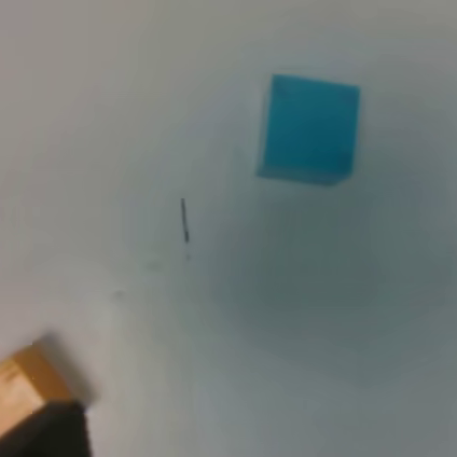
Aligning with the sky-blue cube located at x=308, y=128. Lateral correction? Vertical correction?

left 0.3 centimeters, up 1.9 centimeters

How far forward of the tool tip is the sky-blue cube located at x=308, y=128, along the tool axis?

around 19.0 centimeters

